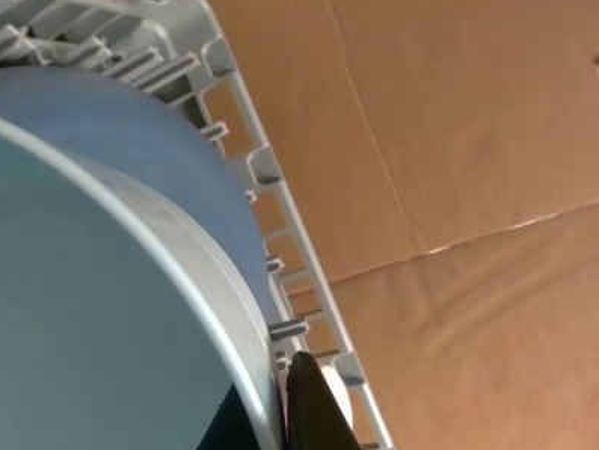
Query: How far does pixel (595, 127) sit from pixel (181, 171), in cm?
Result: Just about 37.9 cm.
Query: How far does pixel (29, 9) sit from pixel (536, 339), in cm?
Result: Just about 50.2 cm.
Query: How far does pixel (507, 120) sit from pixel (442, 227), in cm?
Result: Just about 11.2 cm.
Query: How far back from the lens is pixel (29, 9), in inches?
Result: It's roughly 10.3 in from the lens.
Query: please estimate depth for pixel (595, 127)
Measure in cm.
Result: About 43.3 cm.
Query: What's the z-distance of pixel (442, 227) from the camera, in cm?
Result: 48.0 cm, roughly.
